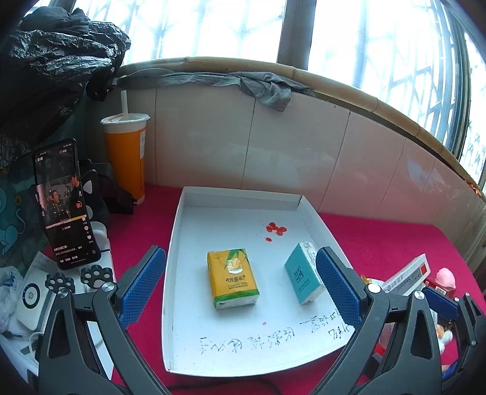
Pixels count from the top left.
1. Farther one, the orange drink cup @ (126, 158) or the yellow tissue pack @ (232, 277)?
orange drink cup
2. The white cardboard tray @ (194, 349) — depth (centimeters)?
14.9
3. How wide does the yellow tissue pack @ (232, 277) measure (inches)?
2.1
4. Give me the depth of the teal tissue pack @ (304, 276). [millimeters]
220
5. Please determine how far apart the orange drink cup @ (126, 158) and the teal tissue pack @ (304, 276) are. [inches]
12.8
